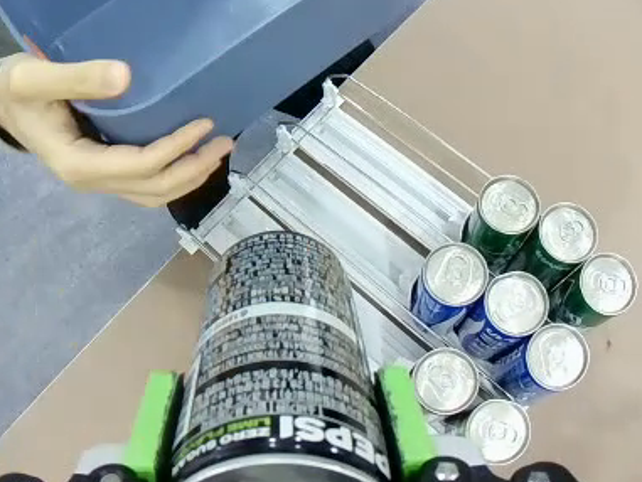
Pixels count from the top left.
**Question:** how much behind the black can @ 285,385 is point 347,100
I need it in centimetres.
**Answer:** 56.0

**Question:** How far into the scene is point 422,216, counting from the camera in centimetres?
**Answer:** 62.6

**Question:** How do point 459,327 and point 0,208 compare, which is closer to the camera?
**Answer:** point 459,327

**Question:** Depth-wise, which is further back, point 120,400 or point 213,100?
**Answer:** point 120,400

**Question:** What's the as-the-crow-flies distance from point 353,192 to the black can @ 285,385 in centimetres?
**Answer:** 52.9

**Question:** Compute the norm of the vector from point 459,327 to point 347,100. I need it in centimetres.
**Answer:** 28.9

